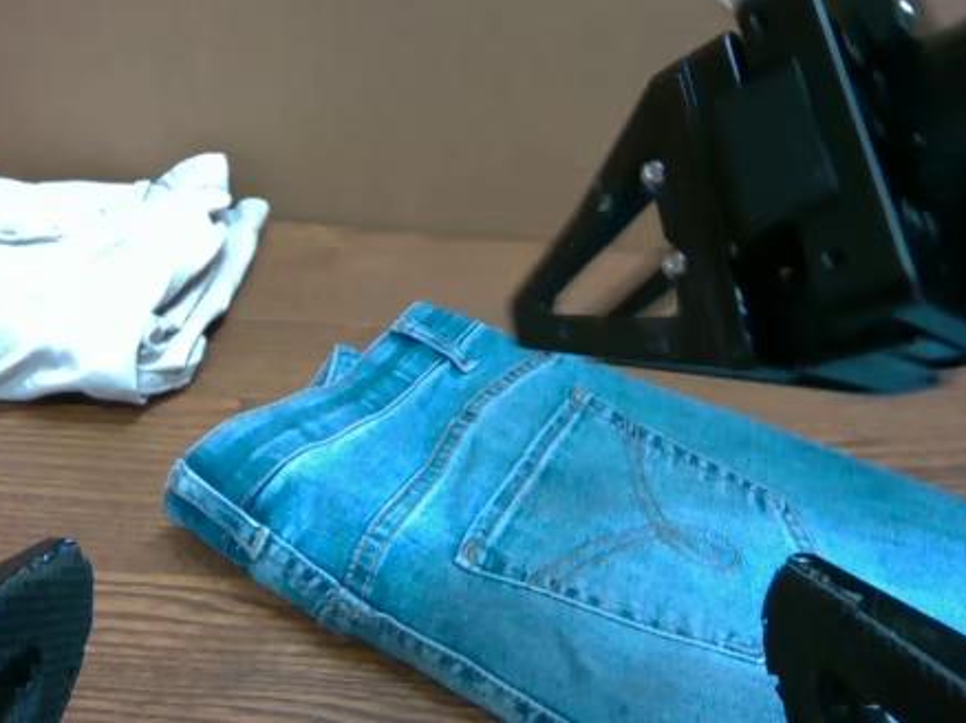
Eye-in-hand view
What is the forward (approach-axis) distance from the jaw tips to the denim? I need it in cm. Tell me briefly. It's 16.5 centimeters.
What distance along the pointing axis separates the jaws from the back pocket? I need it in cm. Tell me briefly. 16.9 centimeters along the approach axis.
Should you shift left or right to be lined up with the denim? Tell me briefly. For the denim, it's right.
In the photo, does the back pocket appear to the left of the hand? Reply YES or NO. NO
